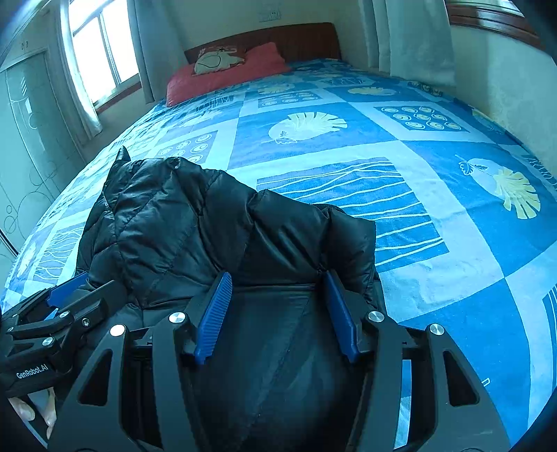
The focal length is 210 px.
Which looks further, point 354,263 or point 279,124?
point 279,124

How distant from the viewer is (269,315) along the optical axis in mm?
110

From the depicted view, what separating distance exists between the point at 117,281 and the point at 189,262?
5.2 centimetres

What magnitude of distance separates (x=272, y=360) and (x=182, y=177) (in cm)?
12.4

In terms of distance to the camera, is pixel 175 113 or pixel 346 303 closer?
pixel 346 303

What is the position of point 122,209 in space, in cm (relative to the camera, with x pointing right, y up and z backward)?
(-11.2, 1.0, -12.3)

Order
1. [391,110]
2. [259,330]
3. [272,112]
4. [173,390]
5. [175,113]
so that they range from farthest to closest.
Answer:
[175,113] → [272,112] → [391,110] → [259,330] → [173,390]

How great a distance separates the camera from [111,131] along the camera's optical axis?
5.046 ft

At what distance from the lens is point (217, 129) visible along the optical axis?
424 mm

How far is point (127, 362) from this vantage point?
0.046m

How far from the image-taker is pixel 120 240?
0.358 ft

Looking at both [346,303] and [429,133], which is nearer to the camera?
[346,303]

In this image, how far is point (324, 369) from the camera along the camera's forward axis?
8.9 centimetres

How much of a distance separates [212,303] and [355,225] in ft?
0.273

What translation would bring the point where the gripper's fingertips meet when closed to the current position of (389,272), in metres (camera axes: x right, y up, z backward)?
(0.077, 0.002, -0.006)

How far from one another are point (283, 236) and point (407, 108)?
454mm

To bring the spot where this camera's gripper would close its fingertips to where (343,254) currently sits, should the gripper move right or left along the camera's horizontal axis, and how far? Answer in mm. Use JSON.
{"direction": "right", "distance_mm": 33}

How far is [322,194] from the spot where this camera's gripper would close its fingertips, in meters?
0.108

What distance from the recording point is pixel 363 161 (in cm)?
23.3

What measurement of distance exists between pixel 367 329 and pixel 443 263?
0.109m

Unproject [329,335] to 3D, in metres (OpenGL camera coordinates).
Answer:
(0.027, -0.059, -0.101)

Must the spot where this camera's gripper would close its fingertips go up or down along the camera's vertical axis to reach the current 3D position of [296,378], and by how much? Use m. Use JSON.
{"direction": "down", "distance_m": 0.042}

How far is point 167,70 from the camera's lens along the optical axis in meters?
1.195

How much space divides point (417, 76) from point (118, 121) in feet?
7.658

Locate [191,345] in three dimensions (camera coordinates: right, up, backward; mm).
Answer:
(-30, -42, -61)

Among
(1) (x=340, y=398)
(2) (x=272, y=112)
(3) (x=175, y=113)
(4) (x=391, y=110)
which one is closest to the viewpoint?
(1) (x=340, y=398)

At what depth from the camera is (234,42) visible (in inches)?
44.82
